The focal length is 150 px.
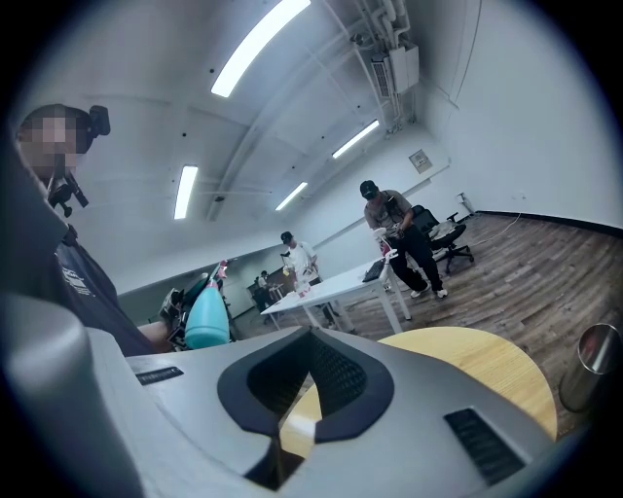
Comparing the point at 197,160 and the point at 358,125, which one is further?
the point at 358,125

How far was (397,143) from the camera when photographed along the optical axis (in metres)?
3.634

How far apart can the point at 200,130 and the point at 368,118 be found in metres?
3.809

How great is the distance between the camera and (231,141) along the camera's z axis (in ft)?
7.988

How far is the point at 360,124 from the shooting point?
118.67 inches

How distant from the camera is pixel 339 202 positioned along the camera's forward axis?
16.851ft

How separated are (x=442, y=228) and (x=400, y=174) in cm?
277.2

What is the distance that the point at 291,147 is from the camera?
329.6 cm

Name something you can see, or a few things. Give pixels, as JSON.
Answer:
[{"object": "bottle", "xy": [206, 316]}]

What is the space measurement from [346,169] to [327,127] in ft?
5.989

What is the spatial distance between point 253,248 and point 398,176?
5411mm

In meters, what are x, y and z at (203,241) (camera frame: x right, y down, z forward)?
(-3.153, -0.196, 3.839)

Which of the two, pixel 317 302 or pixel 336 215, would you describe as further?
pixel 336 215

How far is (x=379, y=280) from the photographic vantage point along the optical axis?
1.021m

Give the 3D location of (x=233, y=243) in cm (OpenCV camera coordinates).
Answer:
(-253.8, -15.3, 455.6)

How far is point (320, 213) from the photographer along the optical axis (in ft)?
18.445

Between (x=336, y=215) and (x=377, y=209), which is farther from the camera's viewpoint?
(x=336, y=215)

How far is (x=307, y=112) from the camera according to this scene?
2437 mm
